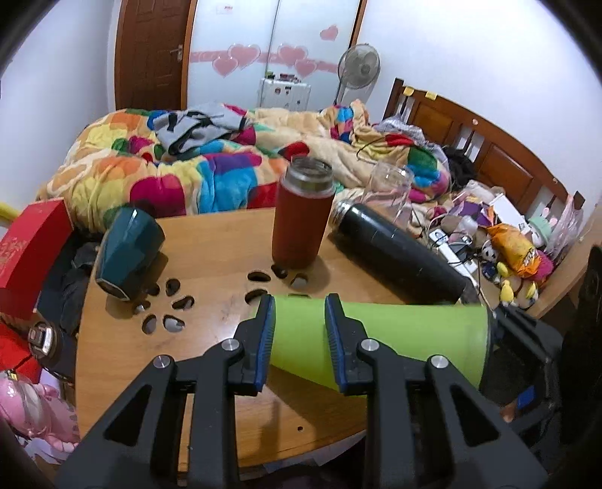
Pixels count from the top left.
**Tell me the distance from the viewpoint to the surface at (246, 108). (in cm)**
184.9

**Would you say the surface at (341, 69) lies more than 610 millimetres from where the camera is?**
yes

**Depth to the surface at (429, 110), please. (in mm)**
1152

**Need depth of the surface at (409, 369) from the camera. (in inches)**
2.8

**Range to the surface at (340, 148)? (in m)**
0.675

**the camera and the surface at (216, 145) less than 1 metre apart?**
yes

